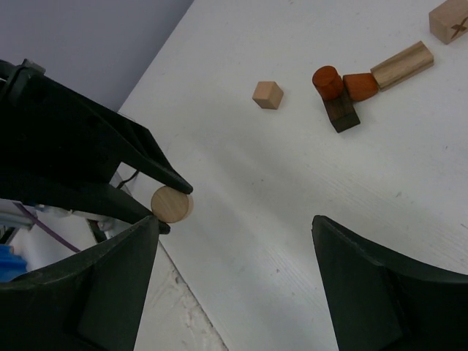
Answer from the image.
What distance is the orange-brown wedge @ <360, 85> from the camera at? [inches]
13.2 inches, roughly.

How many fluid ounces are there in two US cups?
Two US cups contain 16 fluid ounces.

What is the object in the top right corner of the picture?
a tan block

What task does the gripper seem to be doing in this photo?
picking up or placing blocks

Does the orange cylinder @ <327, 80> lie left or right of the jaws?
From what I can see, right.

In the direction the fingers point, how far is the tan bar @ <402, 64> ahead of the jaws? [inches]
8.8 inches along the approach axis.

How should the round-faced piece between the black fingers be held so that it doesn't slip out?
firmly, by opposite sides

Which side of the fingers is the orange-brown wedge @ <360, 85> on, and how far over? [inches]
Estimate: 5.6 inches right.

